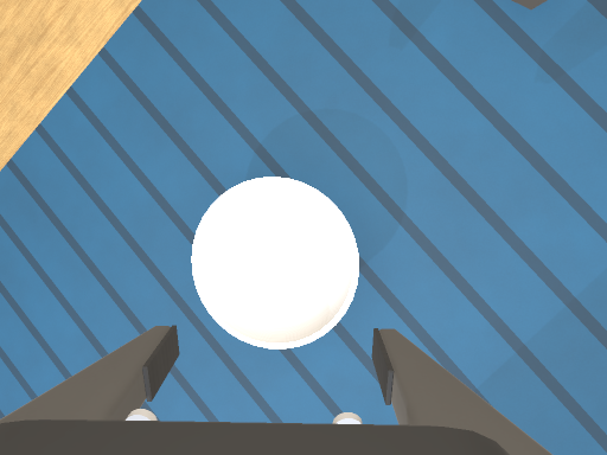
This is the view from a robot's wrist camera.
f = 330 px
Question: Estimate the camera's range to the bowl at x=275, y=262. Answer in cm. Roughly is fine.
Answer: ~19 cm

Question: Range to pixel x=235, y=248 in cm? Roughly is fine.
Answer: ~19 cm

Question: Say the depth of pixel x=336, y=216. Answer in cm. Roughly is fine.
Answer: ~16 cm

